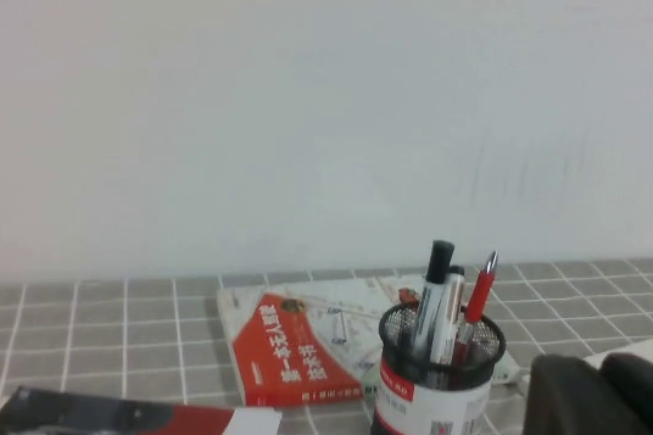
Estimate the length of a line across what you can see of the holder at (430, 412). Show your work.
True span ≈ 7.5 cm
Edge pixels: (380, 382), (486, 401)
Span in pixels = √((486 - 380)² + (401 - 382)²) = 108 px
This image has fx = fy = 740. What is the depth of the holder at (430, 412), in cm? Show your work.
Distance = focal length · true span / span in pixels = 740 · 7.5 / 108 = 51.4 cm
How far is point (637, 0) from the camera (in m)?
0.719
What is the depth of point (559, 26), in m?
0.719
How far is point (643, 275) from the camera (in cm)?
83.4
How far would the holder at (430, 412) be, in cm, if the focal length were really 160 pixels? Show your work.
Distance = focal length · true span / span in pixels = 160 · 7.5 / 108 = 11.1 cm
